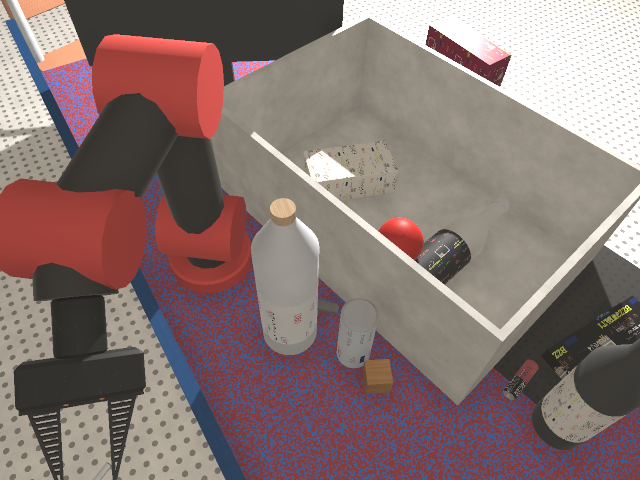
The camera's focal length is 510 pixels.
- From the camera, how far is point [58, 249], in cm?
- about 51.1 centimetres
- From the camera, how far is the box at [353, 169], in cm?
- about 97.2 centimetres
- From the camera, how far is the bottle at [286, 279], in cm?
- about 63.5 centimetres
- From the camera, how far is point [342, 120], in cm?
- about 115.2 centimetres
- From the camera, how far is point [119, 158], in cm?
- about 54.7 centimetres
